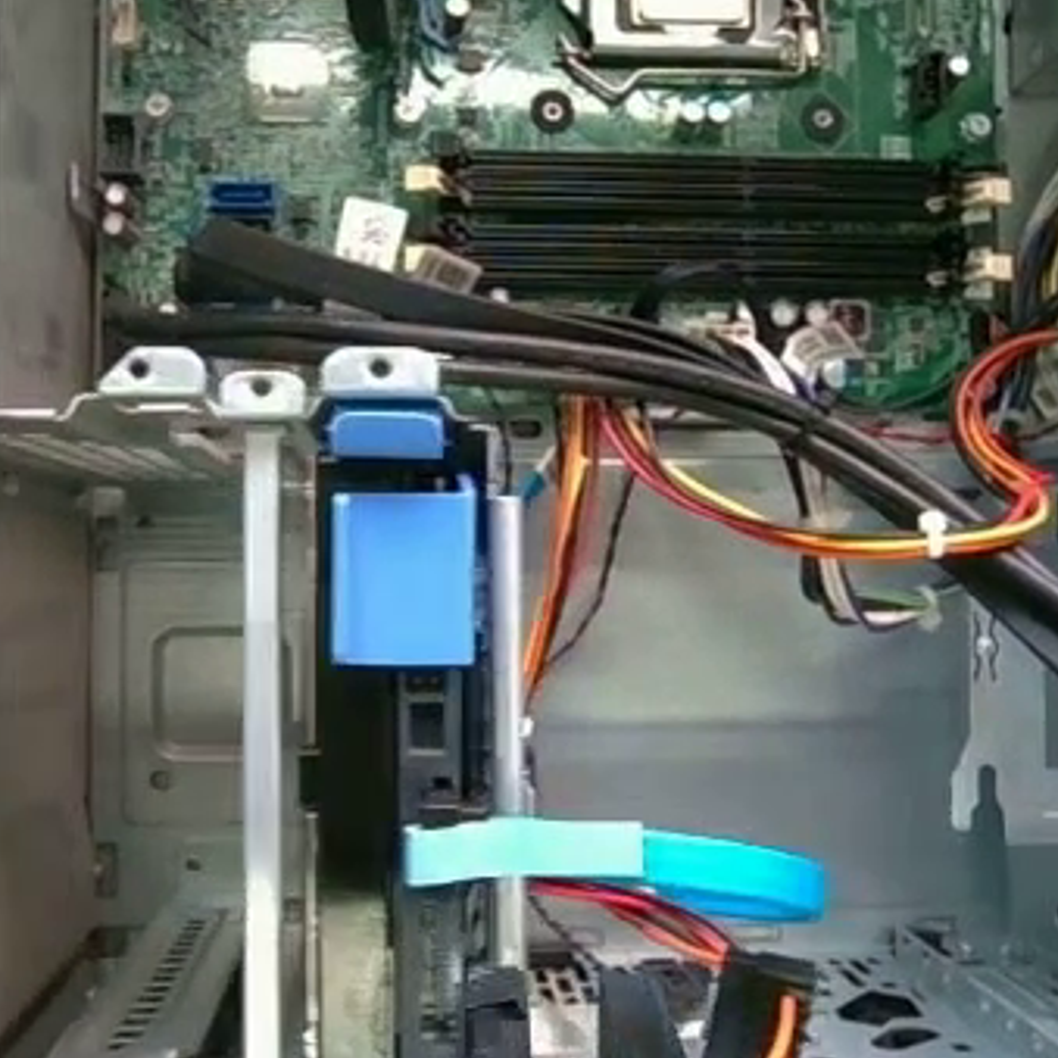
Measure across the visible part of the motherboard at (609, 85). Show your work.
Physical size ≈ 24.6 cm
Edge pixels: (100, 77), (995, 92)
Size in the image = √((995 - 100)² + (92 - 77)²) = 895 px
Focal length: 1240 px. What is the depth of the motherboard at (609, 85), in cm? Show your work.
Depth = focal length · physical size / size in the image = 1240 · 24.6 / 895 = 34.1 cm
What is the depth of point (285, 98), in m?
0.329
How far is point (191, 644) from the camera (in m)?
0.336
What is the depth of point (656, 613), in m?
0.348
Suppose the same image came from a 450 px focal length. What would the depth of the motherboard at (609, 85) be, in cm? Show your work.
Depth = focal length · physical size / size in the image = 450 · 24.6 / 895 = 12.4 cm
